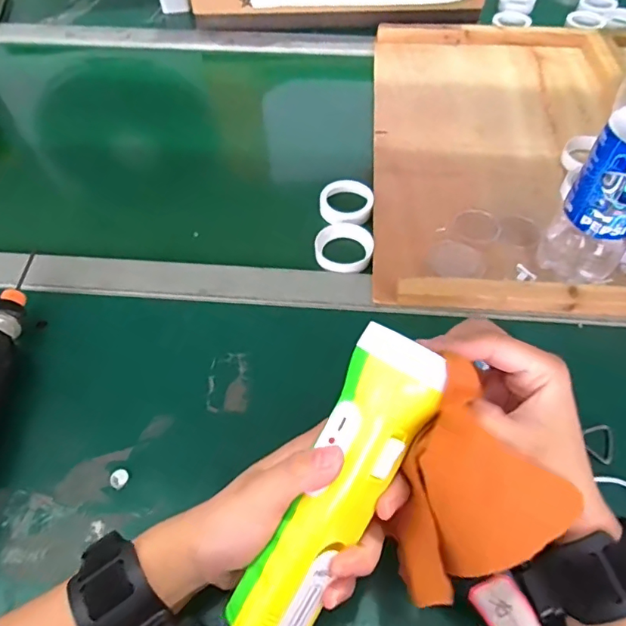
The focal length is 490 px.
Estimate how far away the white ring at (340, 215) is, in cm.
49.4
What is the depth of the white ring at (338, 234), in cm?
46.4
